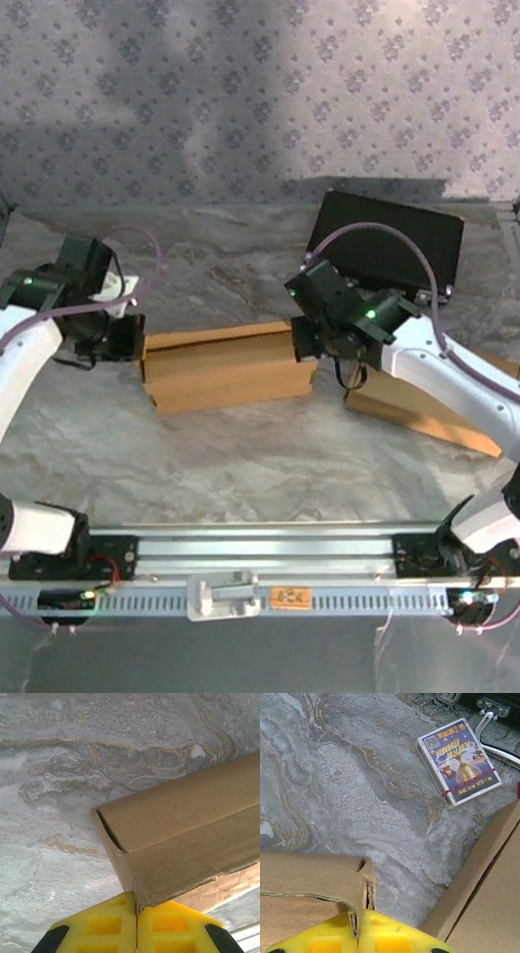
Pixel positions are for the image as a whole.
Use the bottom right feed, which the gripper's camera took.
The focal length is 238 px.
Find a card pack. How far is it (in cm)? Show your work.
Pixel: (459, 761)
Opposite edges: (438, 728), (477, 796)
Size in pixels = sqrt((477 - 438)^2 + (796 - 728)^2) = 78 px
Actual size: about 8.8 cm
Distance = focal length * actual size / size in pixels = 238 * 8.8 / 78 = 26.9 cm
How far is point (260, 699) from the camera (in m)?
0.30
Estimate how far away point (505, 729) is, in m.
0.28
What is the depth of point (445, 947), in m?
0.07
